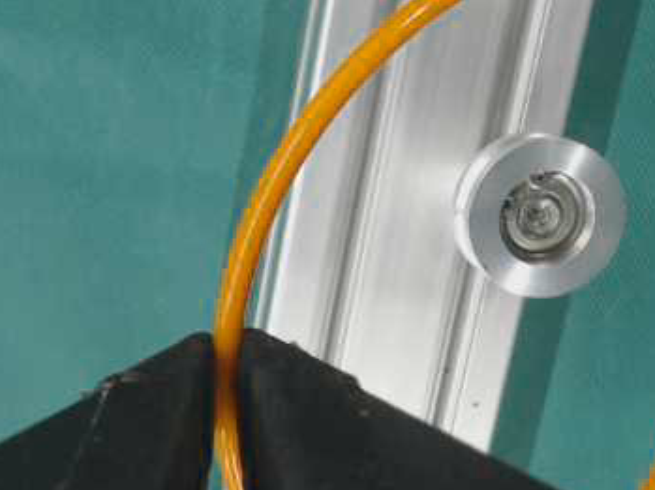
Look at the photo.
If I'm looking through this camera, how far away is the silver shaft at (539, 214) (mm)?
257 mm
Depth estimate for the point at (8, 470), please. Report lengths in mm.
92 mm
For this image, determine the depth of the point at (607, 440). Report lengths in mm.
339 mm
So how far away from us is the point at (372, 92) in this picture (mm)?
282 mm
What's the distance from my viewpoint to the point at (524, 153) (mm)?
251 mm
Looking at this photo, would you say the point at (548, 59) is nearer to the camera than the point at (629, 421)?
Yes
Guess how far the point at (119, 188) is from the lens. Report lengths in mm.
304 mm
